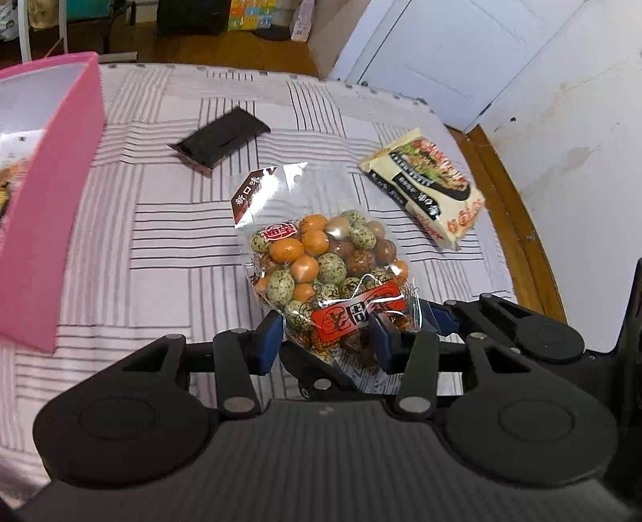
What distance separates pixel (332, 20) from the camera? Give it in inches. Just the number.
45.5
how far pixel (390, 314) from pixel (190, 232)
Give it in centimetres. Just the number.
20.7
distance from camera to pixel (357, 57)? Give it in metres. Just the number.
1.135
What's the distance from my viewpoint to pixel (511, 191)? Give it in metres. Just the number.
1.410
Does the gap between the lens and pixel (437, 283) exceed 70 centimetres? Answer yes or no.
no
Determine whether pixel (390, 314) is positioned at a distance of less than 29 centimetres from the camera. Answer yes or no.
yes
